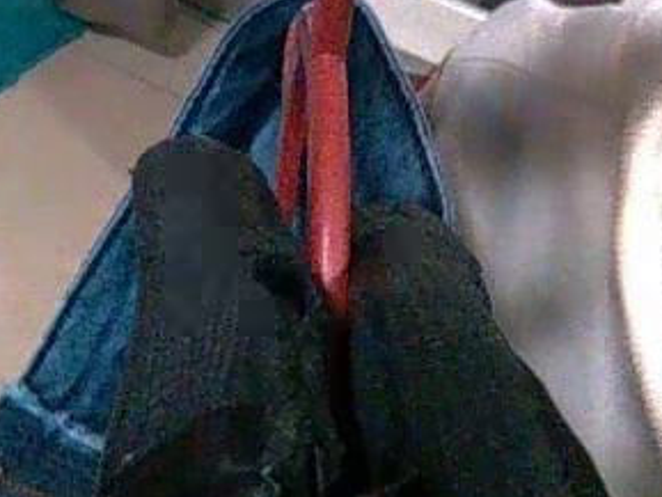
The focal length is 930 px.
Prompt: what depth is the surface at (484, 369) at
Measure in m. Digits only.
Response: 0.069

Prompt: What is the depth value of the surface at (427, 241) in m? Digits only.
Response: 0.085

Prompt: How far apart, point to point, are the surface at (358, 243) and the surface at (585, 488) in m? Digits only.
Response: 0.029

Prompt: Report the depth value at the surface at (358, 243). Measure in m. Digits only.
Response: 0.085

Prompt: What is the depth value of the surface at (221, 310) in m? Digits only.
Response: 0.068

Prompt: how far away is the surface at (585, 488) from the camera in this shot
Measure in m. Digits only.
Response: 0.066

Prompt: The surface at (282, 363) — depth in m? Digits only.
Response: 0.067

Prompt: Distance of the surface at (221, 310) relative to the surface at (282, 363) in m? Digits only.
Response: 0.006

